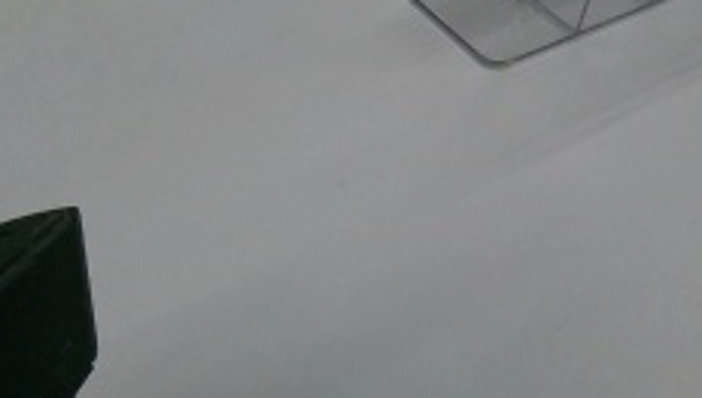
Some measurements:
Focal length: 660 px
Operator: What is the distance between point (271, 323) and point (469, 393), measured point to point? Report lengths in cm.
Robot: 5.6 centimeters
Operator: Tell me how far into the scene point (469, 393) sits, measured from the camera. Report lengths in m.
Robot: 0.168 meters
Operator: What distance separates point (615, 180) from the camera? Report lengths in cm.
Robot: 21.5 centimeters
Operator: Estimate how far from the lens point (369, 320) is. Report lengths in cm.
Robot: 18.1 centimeters
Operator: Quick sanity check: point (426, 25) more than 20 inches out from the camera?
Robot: No
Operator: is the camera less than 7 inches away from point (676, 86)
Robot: No
